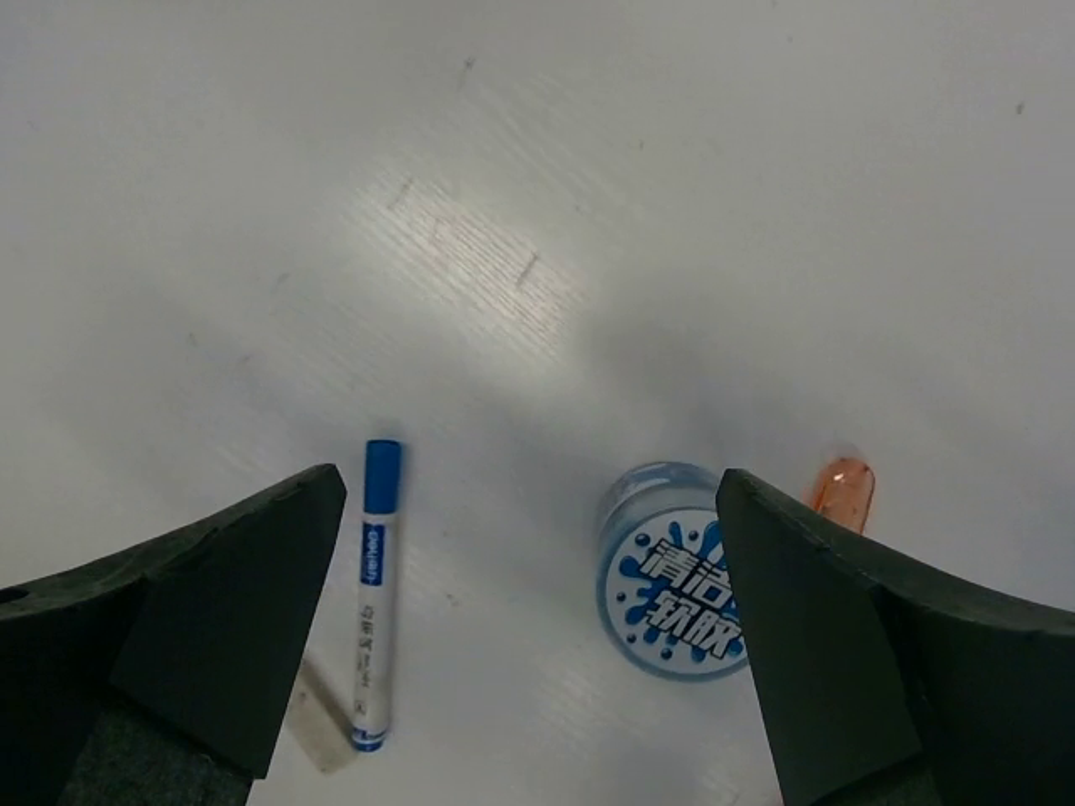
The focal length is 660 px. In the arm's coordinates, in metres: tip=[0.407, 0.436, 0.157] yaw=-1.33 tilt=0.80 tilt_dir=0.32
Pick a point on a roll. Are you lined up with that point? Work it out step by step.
Roll: pixel (677, 588)
Going straight down, the gripper lands at: (565, 419)
Offset right in the image: about 0.042 m
Offset up in the image: about -0.051 m
Image right, in the arm's axes = (cos(yaw), sin(yaw)) = (cos(-1.33), sin(-1.33)) = (0.238, -0.971)
Image up, in the arm's axes = (-sin(yaw), cos(yaw)) = (0.971, 0.238)
Move = offset right * image right + offset up * image up = 0.042 * (0.238, -0.971) + (-0.051) * (0.971, 0.238) = (-0.040, -0.053) m
New position = tip + move = (0.407, 0.436) + (-0.040, -0.053) = (0.367, 0.383) m
Distance to move = sqrt((-0.040)^2 + (-0.053)^2) = 0.066 m
Lined up (within 0.02 m)? 0.066 >= 0.02, so no
